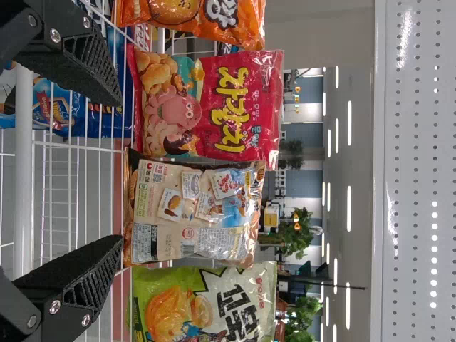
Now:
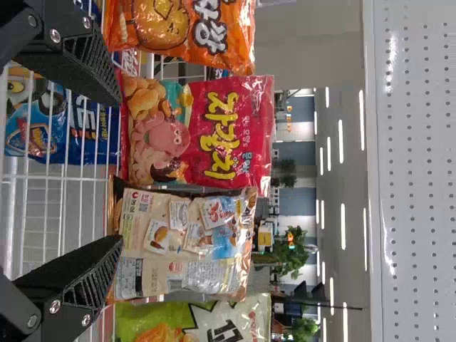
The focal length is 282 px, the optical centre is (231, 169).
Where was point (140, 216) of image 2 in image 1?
[154, 186]
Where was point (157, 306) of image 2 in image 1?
[170, 270]
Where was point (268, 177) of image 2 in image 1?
[276, 152]
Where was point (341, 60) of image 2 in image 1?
[352, 38]
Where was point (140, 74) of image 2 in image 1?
[151, 49]
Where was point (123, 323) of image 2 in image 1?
[139, 284]
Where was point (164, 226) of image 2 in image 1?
[177, 195]
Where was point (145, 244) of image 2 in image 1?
[160, 212]
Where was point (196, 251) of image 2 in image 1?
[207, 219]
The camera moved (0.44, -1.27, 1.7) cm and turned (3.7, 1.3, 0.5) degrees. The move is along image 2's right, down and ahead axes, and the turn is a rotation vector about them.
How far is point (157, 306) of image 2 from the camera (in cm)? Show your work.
Match in image 1: (170, 270)
Lens distortion: small
Without the rotation = (170, 270) rotated by (-3.7, -1.3, -0.5) degrees = (163, 292)
Shift in y = 292 - 306 = -14 px
Pixels from centre = 292 - 169 = 123 px
Depth = (focal length × move down - pixels from centre × move ahead) / shift = (282 × (-1.27) - 123 × 1.7) / (-14) = (-358.14 - 209.1) / (-14) = -567.24 / (-14) = 40.5 cm
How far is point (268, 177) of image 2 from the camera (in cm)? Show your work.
Match in image 1: (276, 152)
Lens distortion: small
Without the rotation = (276, 152) rotated by (-3.7, -1.3, -0.5) degrees = (269, 170)
Shift in y = 170 - 177 = -7 px, too small to triangulate
Depth by eye ≈ 43.3 cm
